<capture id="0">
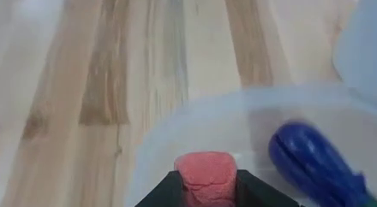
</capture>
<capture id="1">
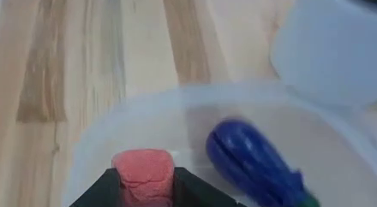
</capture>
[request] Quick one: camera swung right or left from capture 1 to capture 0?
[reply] left
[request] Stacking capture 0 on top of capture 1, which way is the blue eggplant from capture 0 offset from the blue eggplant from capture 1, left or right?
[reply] right
